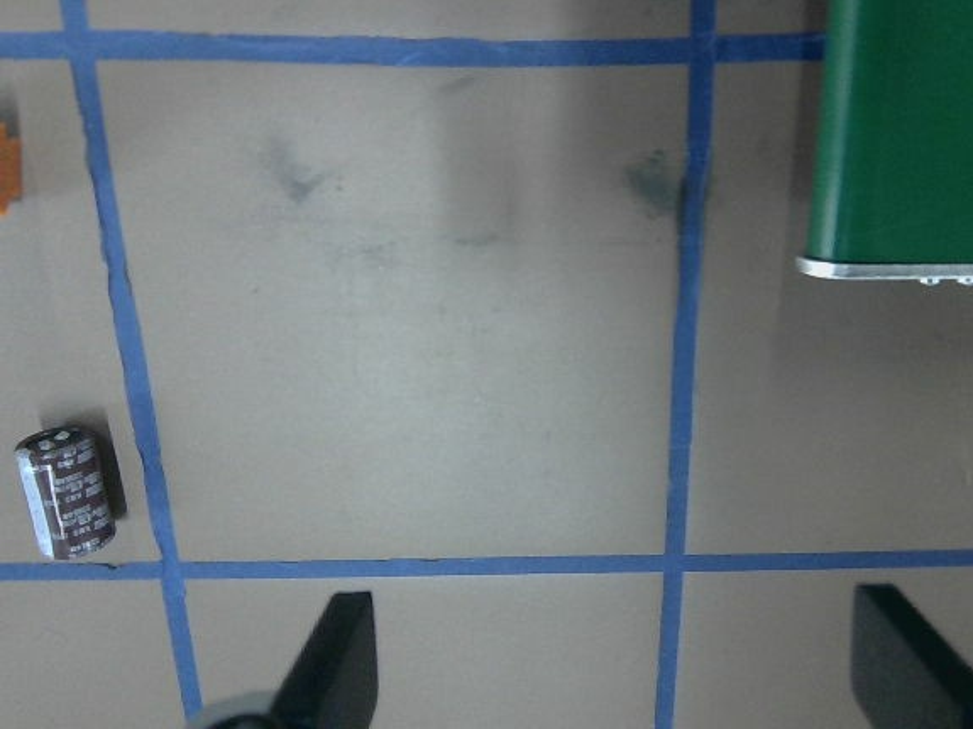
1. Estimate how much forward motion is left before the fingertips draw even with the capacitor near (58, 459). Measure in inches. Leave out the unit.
6.5
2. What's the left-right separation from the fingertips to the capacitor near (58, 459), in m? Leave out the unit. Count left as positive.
0.216
